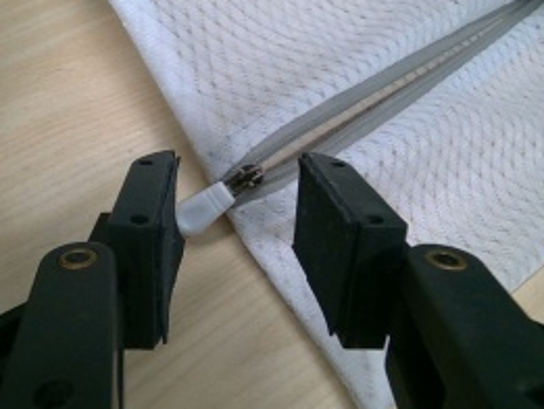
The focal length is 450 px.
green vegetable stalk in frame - NO
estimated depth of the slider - 0.135 m
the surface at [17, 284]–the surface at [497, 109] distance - 0.187 m
